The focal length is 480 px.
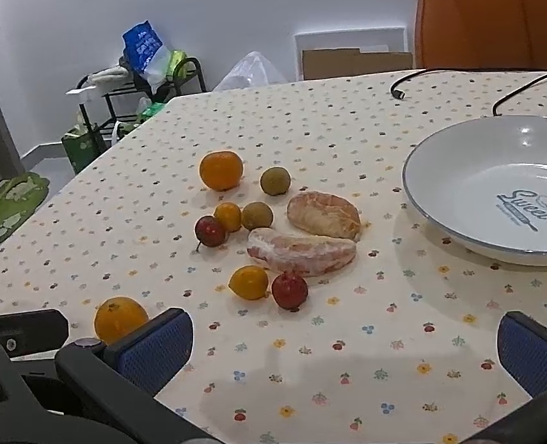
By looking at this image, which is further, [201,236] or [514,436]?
[201,236]

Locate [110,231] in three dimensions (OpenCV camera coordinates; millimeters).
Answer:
(-164, 10, 462)

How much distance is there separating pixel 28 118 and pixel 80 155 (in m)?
0.721

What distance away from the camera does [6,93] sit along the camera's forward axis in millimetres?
2546

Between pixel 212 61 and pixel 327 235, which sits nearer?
pixel 327 235

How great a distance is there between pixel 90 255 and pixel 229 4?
1.745m

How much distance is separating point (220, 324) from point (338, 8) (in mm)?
1730

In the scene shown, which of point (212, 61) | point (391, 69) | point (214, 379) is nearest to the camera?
point (214, 379)

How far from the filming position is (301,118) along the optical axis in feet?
1.956

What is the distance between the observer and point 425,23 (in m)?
0.669

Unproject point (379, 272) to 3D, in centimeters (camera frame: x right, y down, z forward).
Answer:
(7.4, 3.6, 33.0)

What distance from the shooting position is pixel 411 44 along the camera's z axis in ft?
5.637

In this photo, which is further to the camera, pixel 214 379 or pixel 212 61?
pixel 212 61

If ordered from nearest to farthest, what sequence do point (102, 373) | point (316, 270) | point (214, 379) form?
point (102, 373), point (214, 379), point (316, 270)

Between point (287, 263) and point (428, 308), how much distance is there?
10.5 cm

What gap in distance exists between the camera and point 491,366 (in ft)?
0.801

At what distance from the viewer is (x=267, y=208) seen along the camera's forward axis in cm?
40.0

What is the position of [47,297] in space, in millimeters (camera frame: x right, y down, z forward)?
(-205, 69, 391)

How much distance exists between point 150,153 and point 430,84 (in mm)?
388

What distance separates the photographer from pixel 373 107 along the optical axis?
58.0 centimetres

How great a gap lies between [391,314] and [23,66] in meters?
2.879

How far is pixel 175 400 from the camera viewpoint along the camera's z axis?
0.894ft

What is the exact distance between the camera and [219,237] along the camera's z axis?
39.6cm
